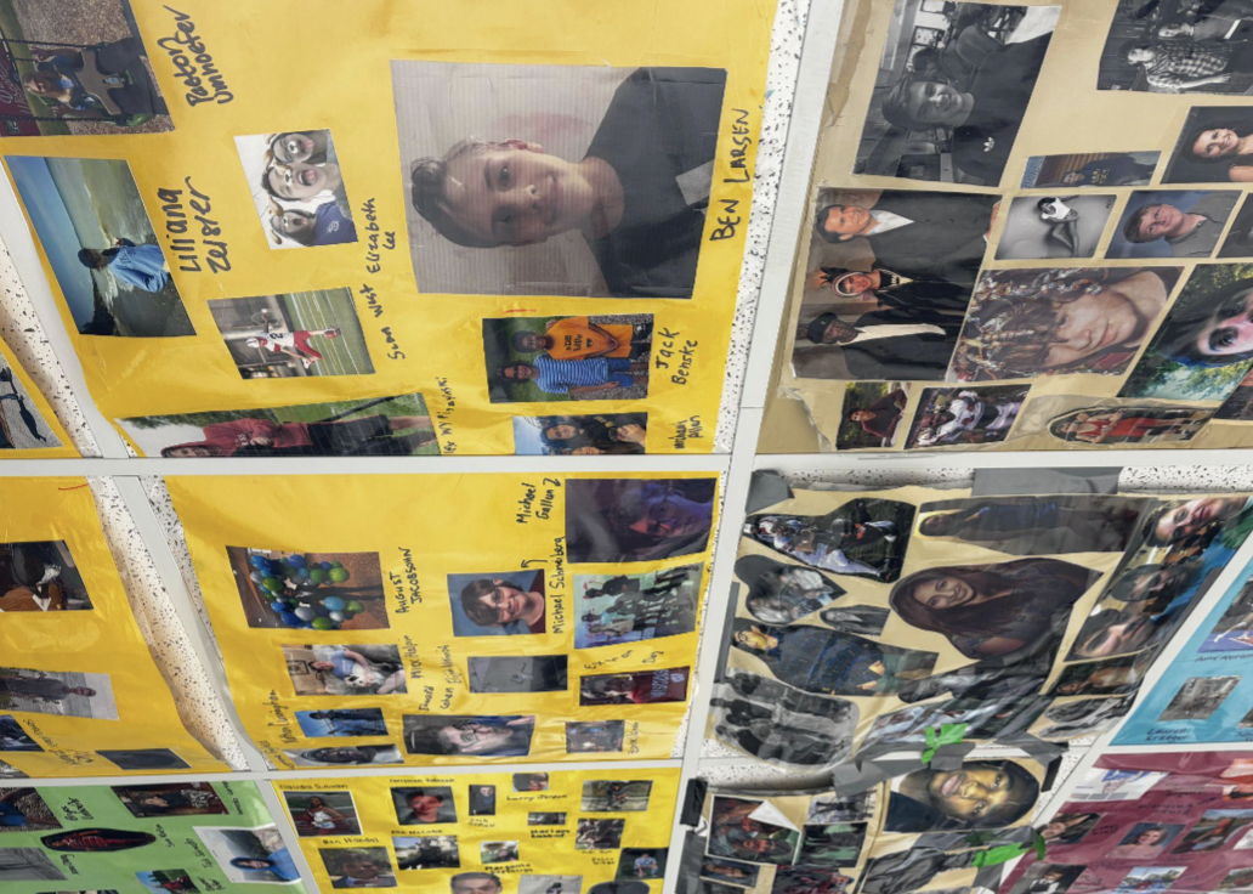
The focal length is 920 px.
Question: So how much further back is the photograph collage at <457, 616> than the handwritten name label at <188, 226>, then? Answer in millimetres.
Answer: 264 millimeters.

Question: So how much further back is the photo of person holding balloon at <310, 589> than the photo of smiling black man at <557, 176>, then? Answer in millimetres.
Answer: 241 millimeters.

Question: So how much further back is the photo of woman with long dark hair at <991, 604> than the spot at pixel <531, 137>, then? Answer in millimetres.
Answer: 329 millimeters.

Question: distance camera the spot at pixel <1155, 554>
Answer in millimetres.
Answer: 1039 millimeters.

